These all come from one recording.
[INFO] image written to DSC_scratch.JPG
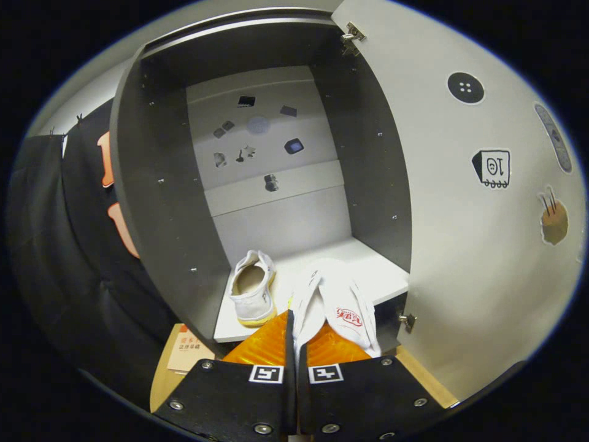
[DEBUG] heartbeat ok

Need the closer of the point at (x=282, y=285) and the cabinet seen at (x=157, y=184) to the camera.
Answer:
Should be the cabinet seen at (x=157, y=184).
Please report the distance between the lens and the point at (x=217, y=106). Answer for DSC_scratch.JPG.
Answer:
Somewhere near 43.0 cm.
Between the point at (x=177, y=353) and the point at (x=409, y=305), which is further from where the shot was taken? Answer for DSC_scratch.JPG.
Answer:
The point at (x=177, y=353) is further.
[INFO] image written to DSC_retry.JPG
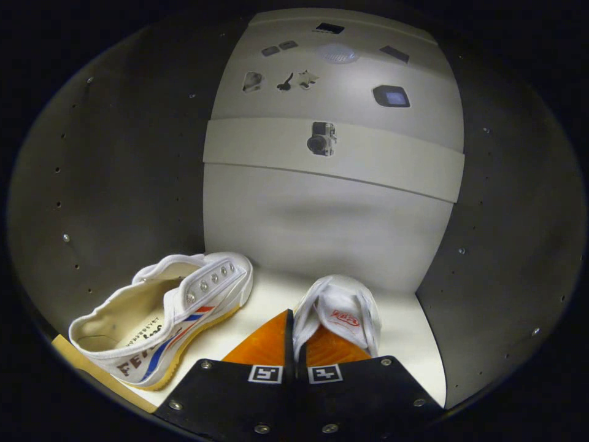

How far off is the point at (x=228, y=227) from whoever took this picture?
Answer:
Roughly 29.9 cm.
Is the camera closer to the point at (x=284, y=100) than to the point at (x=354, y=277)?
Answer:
Yes.
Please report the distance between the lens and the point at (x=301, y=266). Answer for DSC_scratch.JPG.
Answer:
It's roughly 45.8 cm from the lens.
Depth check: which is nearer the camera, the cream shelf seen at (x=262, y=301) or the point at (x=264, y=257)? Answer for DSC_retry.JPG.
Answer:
The cream shelf seen at (x=262, y=301) is nearer the lens.
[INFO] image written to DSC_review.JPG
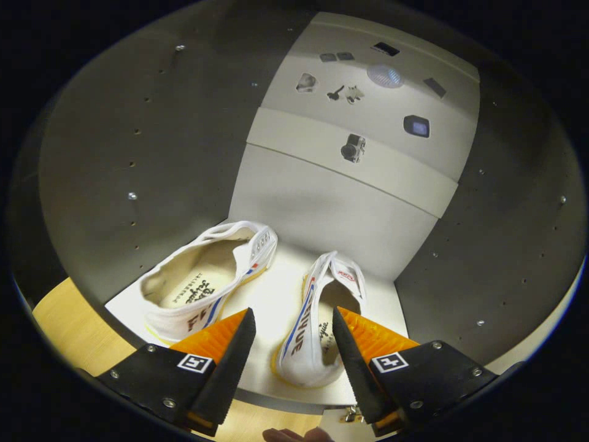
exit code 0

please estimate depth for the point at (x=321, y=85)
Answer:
The point at (x=321, y=85) sits about 25.8 cm away.
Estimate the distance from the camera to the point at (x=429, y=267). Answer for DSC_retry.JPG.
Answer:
The camera is 23.3 cm from the point at (x=429, y=267).
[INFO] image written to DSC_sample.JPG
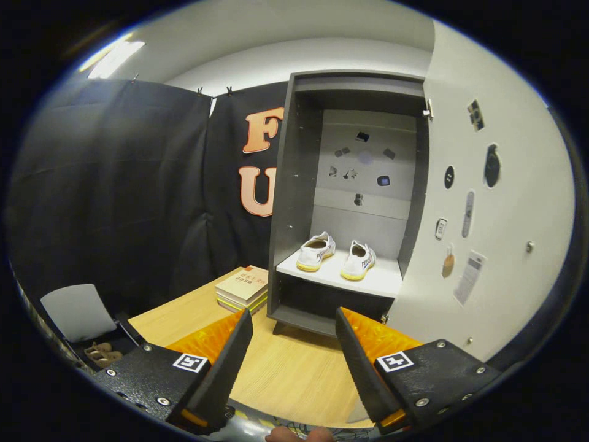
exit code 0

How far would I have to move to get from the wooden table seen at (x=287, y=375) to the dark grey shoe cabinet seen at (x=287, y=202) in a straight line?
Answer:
Roughly 57.7 cm.
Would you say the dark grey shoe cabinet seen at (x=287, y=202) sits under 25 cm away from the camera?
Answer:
No.
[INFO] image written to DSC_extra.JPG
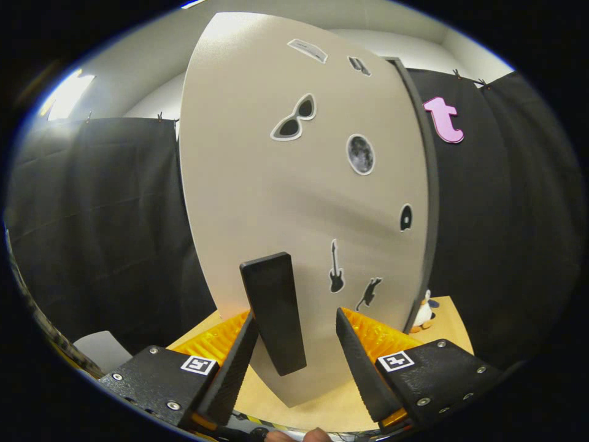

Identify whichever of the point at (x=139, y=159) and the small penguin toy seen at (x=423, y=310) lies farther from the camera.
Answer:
The point at (x=139, y=159) is further.
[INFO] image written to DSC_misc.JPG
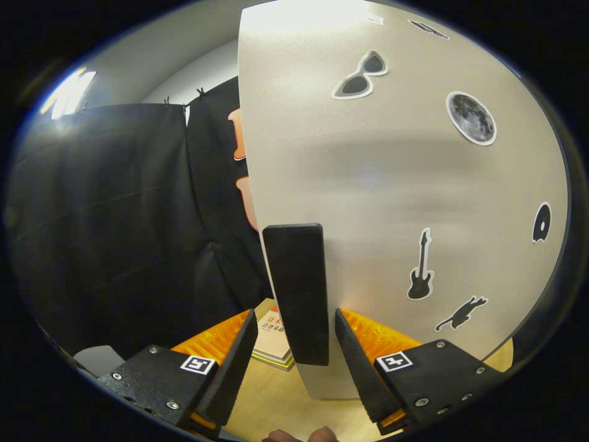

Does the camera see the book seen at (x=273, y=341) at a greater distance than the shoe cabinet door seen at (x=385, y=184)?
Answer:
Yes.
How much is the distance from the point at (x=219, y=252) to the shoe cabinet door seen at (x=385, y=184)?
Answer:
Roughly 103.1 cm.
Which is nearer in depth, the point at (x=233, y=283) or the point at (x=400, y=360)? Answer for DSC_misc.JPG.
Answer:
Pretty sure it's the point at (x=400, y=360).
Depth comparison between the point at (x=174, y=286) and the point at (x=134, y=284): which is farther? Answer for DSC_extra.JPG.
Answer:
The point at (x=174, y=286).
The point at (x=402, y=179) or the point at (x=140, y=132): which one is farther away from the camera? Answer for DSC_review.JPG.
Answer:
The point at (x=402, y=179) lies farther out.
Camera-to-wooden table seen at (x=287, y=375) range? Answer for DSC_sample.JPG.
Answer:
About 40.3 cm from the camera.
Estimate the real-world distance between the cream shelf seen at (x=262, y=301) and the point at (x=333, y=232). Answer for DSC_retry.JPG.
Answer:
Just about 13.5 cm.
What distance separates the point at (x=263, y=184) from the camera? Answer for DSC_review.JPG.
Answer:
About 34.5 cm.
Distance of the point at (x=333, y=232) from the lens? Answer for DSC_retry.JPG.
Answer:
Its depth is about 26.0 cm.
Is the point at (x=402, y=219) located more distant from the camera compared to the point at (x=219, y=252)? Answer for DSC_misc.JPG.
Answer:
No.
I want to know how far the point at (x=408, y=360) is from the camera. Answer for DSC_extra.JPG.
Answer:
Approximately 5.7 cm.
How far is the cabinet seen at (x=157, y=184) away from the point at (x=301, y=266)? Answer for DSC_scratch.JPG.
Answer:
About 35.8 cm, straight-line.
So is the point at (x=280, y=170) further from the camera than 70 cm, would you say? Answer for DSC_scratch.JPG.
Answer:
No.
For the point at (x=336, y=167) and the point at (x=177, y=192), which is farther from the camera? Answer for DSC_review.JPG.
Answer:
The point at (x=336, y=167) sits farther back.
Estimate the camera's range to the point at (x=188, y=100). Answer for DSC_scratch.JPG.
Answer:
It's roughly 40.8 cm from the lens.
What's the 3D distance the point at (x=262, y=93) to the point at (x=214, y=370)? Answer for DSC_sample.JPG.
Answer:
139.3 cm or so.
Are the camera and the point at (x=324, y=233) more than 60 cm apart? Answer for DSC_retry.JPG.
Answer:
No.
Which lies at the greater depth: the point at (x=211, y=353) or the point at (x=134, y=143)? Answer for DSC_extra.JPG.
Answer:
The point at (x=134, y=143), by depth.
